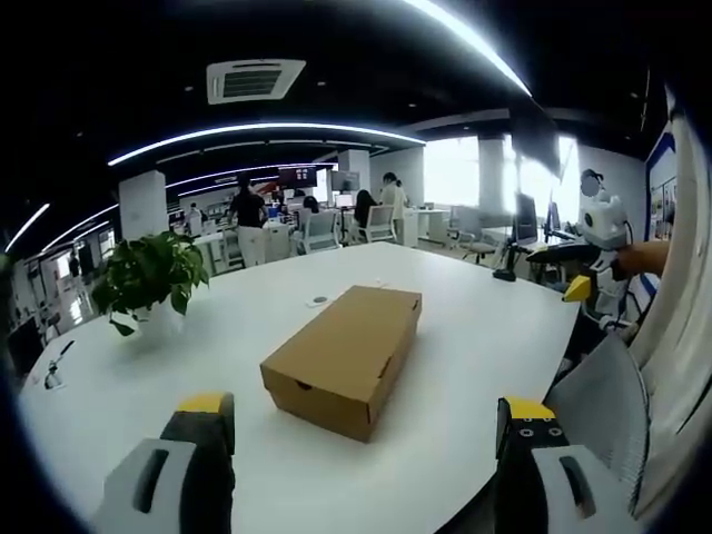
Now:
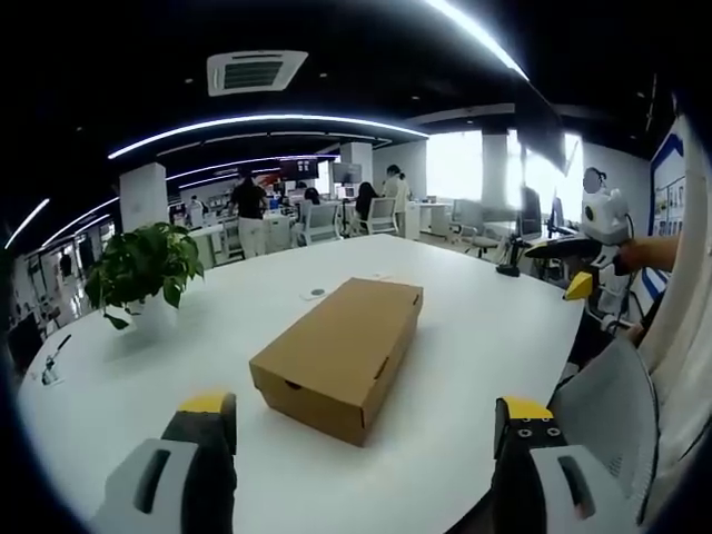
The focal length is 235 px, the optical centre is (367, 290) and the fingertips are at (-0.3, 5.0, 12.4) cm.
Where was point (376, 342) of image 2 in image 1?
[379, 344]
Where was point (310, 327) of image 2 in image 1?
[317, 332]
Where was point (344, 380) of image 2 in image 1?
[351, 379]
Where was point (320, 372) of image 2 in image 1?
[329, 372]
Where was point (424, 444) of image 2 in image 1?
[426, 440]
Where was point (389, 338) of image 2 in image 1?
[392, 341]
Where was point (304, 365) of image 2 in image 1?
[313, 367]
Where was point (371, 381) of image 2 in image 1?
[375, 379]
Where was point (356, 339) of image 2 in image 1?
[361, 342]
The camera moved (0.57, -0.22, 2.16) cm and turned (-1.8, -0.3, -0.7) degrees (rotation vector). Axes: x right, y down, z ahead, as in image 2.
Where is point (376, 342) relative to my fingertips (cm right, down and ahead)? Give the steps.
In image 1: (379, 344)
Lens distortion: small
Without the rotation = (379, 344) rotated by (1.8, 0.3, 0.7) degrees = (380, 336)
Parallax in y = 336 − 342 = -6 px, too small to triangulate
Depth by eye ≈ 29.4 cm
Right of the camera = (x − centre x) × depth / focal length = (376 − 367) × 29.4 / 235 = 1.1 cm
Down from the camera = (y − centre y) × depth / focal length = (342 − 290) × 29.4 / 235 = 6.5 cm
Offset = (right, down, depth) − fingertips = (1.1, 6.5, 29.4) − (-0.3, 5.0, 12.4) = (1.4, 1.5, 17.0) cm
Between the fingers? no
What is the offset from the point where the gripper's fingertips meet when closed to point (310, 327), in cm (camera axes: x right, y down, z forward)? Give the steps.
In image 1: (317, 332)
Lens distortion: small
Without the rotation = (317, 332) rotated by (1.8, 0.3, 0.7) degrees = (318, 324)
Parallax in x = 318 − 310 = 8 px, too small to triangulate
Depth by eye ≈ 32.6 cm
Right of the camera ≈ -8.0 cm
Down from the camera ≈ 5.3 cm
Offset = (right, down, depth) − fingertips = (-8.0, 5.3, 32.6) − (-0.3, 5.0, 12.4) = (-7.7, 0.3, 20.2) cm
Between the fingers? no
